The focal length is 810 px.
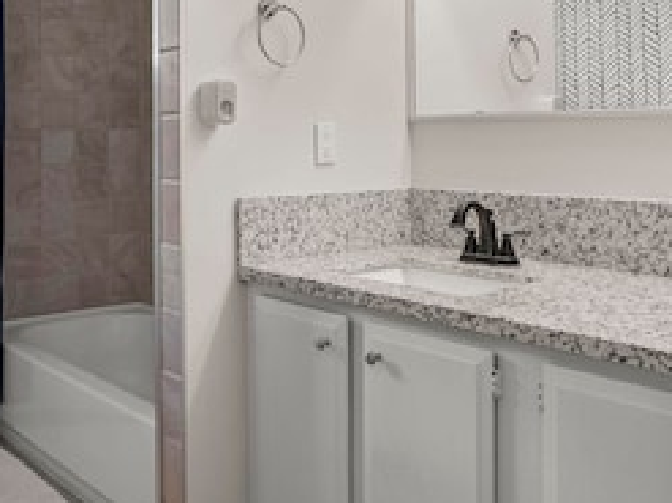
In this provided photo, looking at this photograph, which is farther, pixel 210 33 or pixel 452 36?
pixel 452 36

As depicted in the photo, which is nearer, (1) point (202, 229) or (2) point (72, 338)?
(1) point (202, 229)

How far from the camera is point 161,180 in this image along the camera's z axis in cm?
202

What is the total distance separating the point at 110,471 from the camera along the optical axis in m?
2.44

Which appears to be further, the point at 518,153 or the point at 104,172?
the point at 104,172

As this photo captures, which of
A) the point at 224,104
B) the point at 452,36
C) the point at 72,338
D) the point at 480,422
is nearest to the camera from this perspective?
the point at 480,422

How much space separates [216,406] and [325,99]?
2.84ft

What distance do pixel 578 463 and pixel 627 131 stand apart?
89 centimetres

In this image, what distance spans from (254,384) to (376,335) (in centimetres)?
48

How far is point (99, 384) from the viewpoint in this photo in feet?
8.37

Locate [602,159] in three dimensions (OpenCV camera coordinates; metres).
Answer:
(0.65, -0.24, 2.06)

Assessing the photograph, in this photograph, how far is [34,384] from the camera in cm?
287

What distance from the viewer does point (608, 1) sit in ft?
6.54

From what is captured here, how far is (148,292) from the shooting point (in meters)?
3.75

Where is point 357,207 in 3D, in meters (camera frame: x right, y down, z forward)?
(0.05, -0.13, 2.32)

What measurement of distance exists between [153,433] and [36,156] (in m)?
1.66

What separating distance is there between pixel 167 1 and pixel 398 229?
3.16 ft

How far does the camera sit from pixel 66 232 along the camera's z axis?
3.49 metres

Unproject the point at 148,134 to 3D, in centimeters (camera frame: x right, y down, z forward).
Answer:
(-88, -55, 366)

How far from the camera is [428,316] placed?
1648mm

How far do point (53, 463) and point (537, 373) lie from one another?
1.88 meters

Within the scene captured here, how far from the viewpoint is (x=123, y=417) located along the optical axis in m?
2.35

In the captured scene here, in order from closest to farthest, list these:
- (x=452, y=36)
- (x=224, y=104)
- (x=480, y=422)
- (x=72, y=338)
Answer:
(x=480, y=422), (x=224, y=104), (x=452, y=36), (x=72, y=338)
